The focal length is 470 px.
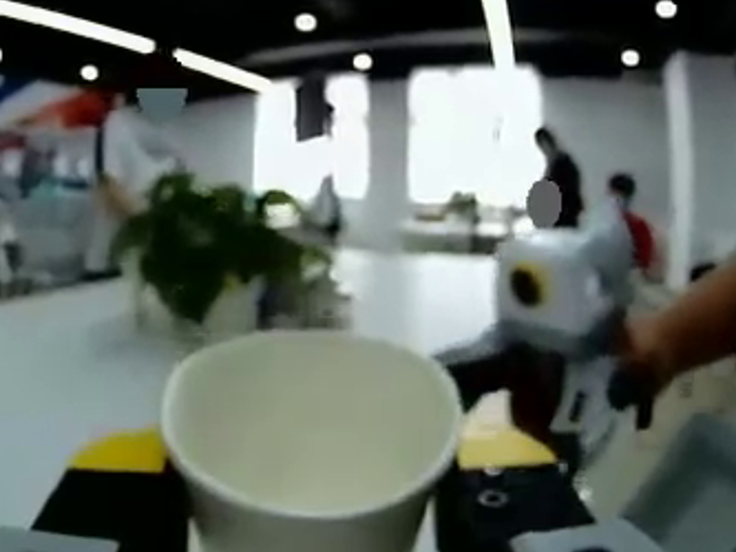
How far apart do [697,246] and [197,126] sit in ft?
21.265

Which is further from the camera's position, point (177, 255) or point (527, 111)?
point (527, 111)

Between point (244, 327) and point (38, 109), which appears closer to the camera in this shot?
point (244, 327)

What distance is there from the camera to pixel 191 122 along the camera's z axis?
615.6cm

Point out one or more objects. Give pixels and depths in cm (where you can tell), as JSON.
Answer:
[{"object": "white paper cup", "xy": [310, 482]}, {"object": "potted plant", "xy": [217, 250], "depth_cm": 73.0}]

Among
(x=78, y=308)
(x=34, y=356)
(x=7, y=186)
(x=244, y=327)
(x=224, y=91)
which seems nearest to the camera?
(x=34, y=356)

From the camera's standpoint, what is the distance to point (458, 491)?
0.081 metres

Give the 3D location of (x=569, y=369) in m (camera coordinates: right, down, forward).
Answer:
(0.126, 0.060, 0.270)

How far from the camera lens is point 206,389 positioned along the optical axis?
0.104 meters

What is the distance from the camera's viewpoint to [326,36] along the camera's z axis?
4662 mm

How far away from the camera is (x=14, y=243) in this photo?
228.8 cm

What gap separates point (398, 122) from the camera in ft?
18.098

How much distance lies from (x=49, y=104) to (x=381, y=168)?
13.807 feet

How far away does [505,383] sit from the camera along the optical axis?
1.089 feet

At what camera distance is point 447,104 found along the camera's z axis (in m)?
5.286

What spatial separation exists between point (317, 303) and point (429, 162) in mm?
4888

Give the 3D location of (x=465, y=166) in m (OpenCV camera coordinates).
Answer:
(1.154, -1.243, 5.313)

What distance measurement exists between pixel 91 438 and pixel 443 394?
1.615ft
